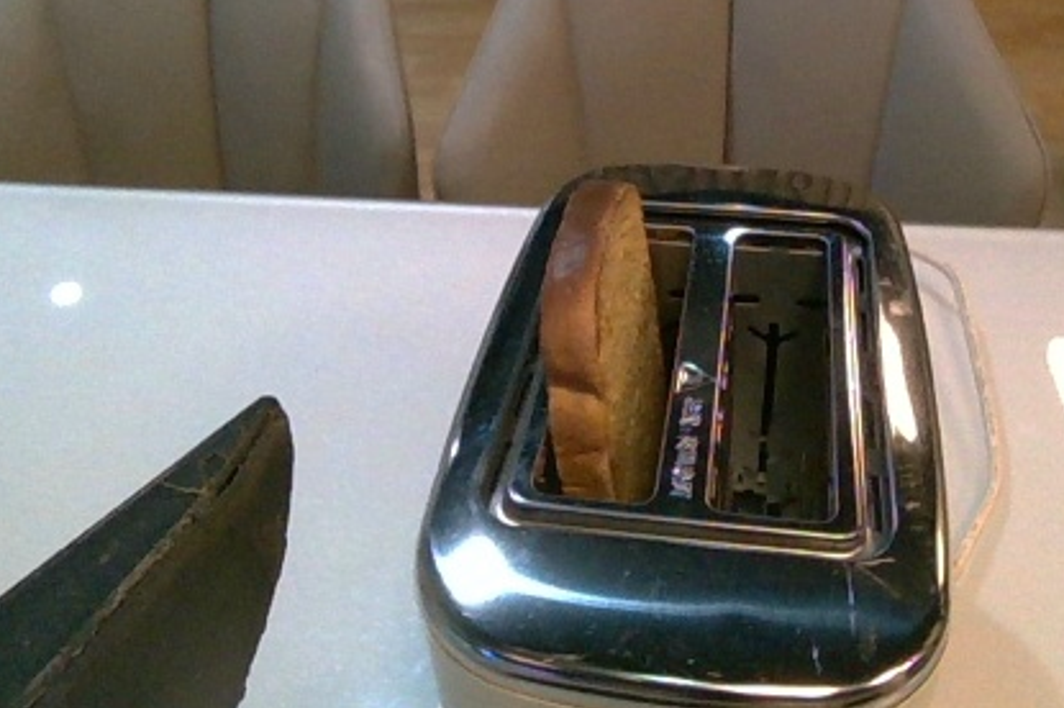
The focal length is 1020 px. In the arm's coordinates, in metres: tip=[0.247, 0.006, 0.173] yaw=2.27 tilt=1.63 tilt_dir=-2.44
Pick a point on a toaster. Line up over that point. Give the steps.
Toaster: at (714, 647)
Where the gripper would land: below the picture
Gap right in the picture: about 0.010 m
Gap up in the picture: about 0.099 m
Picture right, in the arm's axes = (cos(yaw), sin(yaw)) = (cos(2.27), sin(2.27)) = (-0.644, 0.765)
Picture up, in the arm's axes = (-sin(yaw), cos(yaw)) = (-0.765, -0.644)
Move = gap right * picture right + gap up * picture up = 0.010 * (-0.644, 0.765) + 0.099 * (-0.765, -0.644) = (-0.082, -0.056) m
Goal = tip + move = (0.247, 0.006) + (-0.082, -0.056) = (0.165, -0.050) m
Distance to move = sqrt((-0.082)^2 + (-0.056)^2) = 0.099 m
Lined up before the move (within 0.02 m)? 0.099 >= 0.02, so no
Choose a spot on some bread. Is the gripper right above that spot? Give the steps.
Bread: at (601, 316)
Where the gripper would land: below the picture
Gap right in the picture: about -0.020 m
Gap up in the picture: about 0.194 m
Picture right, in the arm's axes = (cos(yaw), sin(yaw)) = (cos(2.27), sin(2.27)) = (-0.644, 0.765)
Picture up, in the arm's axes = (-sin(yaw), cos(yaw)) = (-0.765, -0.644)
Move = gap right * picture right + gap up * picture up = -0.020 * (-0.644, 0.765) + 0.194 * (-0.765, -0.644) = (-0.136, -0.140) m
Goal = tip + move = (0.247, 0.006) + (-0.136, -0.140) = (0.111, -0.134) m
Distance to move = sqrt((-0.136)^2 + (-0.140)^2) = 0.195 m
Lined up (within 0.02 m)? 0.195 >= 0.02, so no
